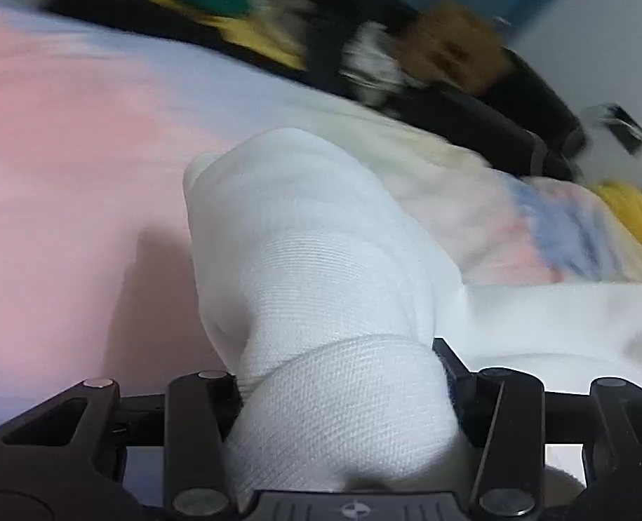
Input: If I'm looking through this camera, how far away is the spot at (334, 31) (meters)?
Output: 1.356 meters
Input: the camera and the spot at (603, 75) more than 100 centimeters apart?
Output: Yep
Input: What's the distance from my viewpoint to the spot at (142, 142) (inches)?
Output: 17.2 inches
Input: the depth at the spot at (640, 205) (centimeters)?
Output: 134.4 centimeters
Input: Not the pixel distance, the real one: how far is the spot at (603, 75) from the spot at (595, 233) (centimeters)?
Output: 111.6 centimeters
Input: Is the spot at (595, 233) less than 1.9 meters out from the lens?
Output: Yep
